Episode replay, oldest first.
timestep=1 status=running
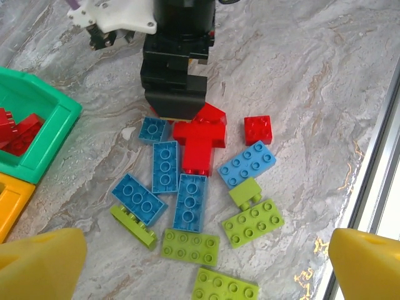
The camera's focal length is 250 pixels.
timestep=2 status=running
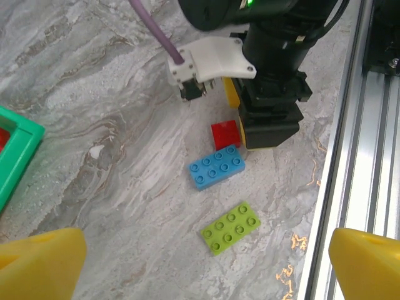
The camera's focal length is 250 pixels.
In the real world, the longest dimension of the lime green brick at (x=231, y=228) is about 2.5 inches.
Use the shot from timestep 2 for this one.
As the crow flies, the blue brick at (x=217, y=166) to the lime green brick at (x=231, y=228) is 2.8 inches.
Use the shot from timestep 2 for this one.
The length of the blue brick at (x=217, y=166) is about 2.6 inches.
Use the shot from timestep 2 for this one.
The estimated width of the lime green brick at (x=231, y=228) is 1.2 inches.
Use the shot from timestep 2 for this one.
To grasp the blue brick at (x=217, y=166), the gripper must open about 1.3 inches.
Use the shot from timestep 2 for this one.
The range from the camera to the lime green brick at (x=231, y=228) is 10.9 inches.
